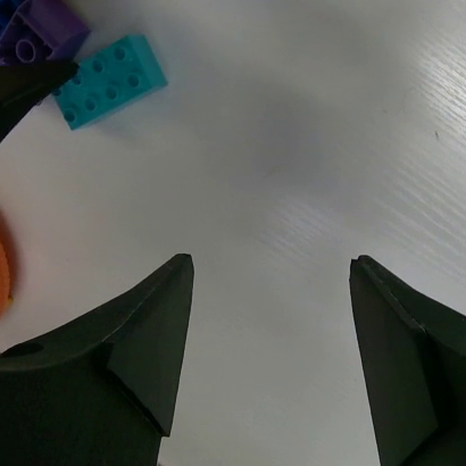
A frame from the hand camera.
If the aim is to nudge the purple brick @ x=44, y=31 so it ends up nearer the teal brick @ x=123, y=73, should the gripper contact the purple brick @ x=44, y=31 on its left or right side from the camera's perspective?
left

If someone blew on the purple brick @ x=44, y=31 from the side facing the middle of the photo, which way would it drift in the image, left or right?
left

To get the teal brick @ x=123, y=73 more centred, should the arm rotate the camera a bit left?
yes

